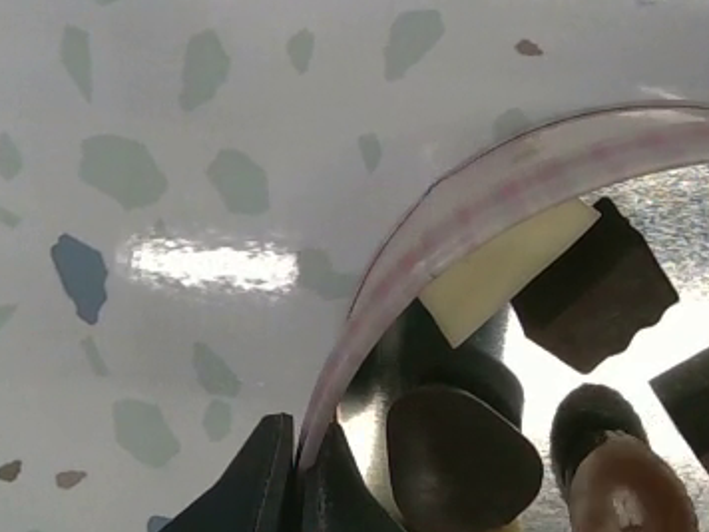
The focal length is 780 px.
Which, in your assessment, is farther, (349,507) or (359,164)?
(359,164)

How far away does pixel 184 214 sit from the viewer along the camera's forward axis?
0.175 meters

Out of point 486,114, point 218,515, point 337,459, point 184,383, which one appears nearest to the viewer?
point 218,515

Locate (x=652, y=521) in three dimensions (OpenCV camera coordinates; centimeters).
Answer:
(5.8, 5.0, 14.9)

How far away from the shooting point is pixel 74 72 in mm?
167

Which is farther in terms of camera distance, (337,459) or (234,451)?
(234,451)

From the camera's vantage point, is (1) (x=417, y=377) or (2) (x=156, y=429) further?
(2) (x=156, y=429)

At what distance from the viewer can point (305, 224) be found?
0.567 feet

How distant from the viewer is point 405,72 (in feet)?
0.531

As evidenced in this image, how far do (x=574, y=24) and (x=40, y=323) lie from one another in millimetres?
137

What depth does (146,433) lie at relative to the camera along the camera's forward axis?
0.192 metres

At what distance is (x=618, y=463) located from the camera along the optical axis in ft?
0.501

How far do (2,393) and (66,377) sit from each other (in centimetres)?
1.8

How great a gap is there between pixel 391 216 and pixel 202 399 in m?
0.065

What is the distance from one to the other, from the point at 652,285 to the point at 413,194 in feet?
0.177

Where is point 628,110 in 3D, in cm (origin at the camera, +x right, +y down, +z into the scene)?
(5.5, -3.1, 15.7)

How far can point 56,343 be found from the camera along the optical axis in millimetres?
187

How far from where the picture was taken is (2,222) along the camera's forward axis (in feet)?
0.585

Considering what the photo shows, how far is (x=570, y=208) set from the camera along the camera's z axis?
0.442ft

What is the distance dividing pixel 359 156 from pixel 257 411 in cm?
6.7

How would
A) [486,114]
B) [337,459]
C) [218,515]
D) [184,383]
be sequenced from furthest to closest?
[184,383], [486,114], [337,459], [218,515]

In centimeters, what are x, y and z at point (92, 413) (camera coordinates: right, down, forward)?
(-6.6, 3.7, 19.1)

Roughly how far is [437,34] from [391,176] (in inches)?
1.19
